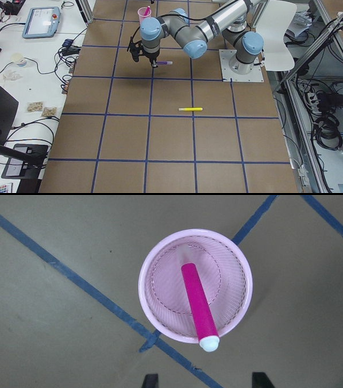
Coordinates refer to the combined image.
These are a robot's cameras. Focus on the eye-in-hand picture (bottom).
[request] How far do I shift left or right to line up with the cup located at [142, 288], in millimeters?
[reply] 45 to the left
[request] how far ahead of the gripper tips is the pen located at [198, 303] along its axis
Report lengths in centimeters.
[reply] 6.2
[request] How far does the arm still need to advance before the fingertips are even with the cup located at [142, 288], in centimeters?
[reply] 5.3
